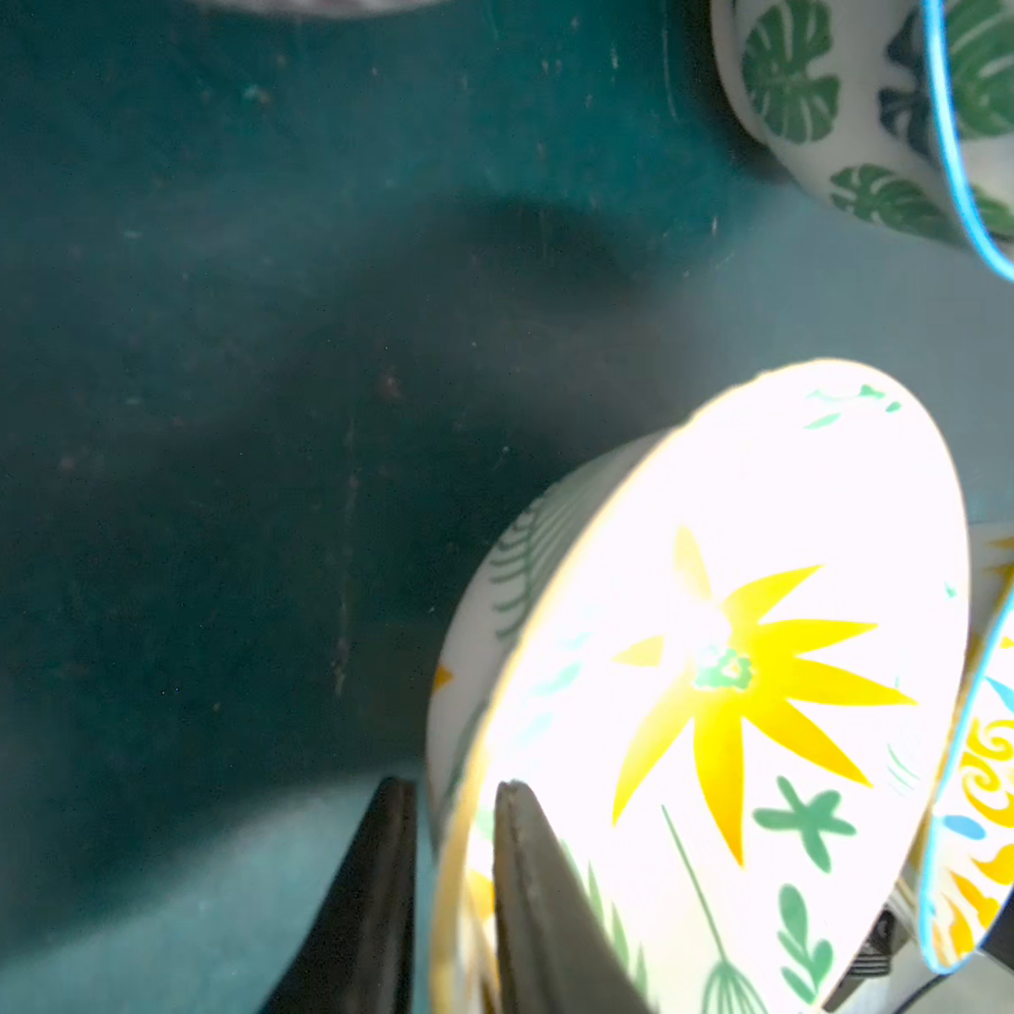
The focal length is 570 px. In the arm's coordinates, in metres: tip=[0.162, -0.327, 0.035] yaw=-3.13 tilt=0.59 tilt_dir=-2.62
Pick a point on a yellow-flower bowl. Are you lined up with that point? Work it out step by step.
Yellow-flower bowl: at (710, 667)
Going straight down, the gripper lands at: (399, 737)
Offset right in the image: about 0.078 m
Offset up in the image: about 0.001 m
Image right, in the arm's axes = (cos(yaw), sin(yaw)) = (cos(-3.13), sin(-3.13)) = (-1.000, -0.012)
Image up, in the arm's axes = (-sin(yaw), cos(yaw)) = (0.012, -1.000)
Move = offset right * image right + offset up * image up = 0.078 * (-1.000, -0.012) + 0.001 * (0.012, -1.000) = (-0.078, -0.002) m
New position = tip + move = (0.162, -0.327) + (-0.078, -0.002) = (0.084, -0.329) m
Distance to move = sqrt((-0.078)^2 + (-0.002)^2) = 0.078 m
Lined up (within 0.02 m)? 0.078 >= 0.02, so no
